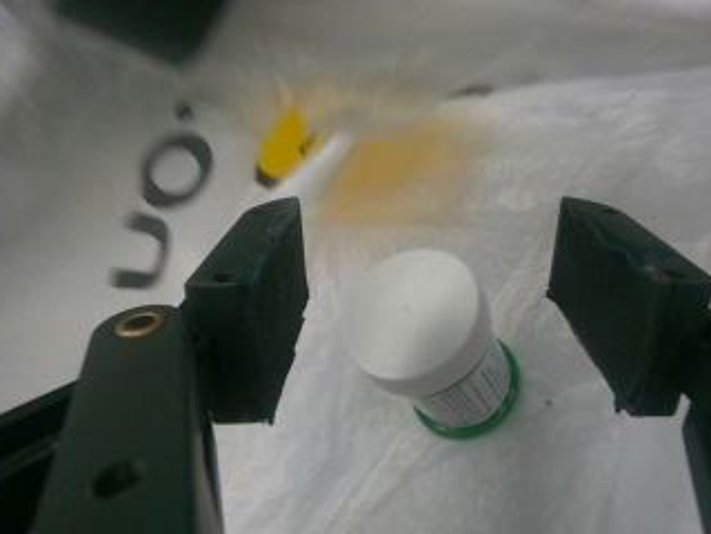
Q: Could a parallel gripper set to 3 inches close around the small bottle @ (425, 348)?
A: Yes
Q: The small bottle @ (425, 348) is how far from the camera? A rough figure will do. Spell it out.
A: Five inches
